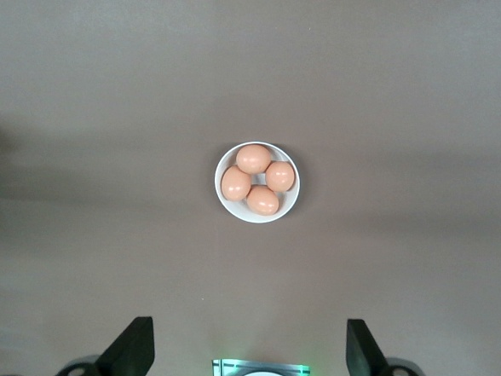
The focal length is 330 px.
### Give me the fingertip distance to the orange-brown egg at (262, 200). In cm, please.
30.7cm

### Please give the three-axis offset from the jaws to the white bowl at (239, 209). In cm, please.
3.7cm left; 1.8cm up; 32.2cm forward

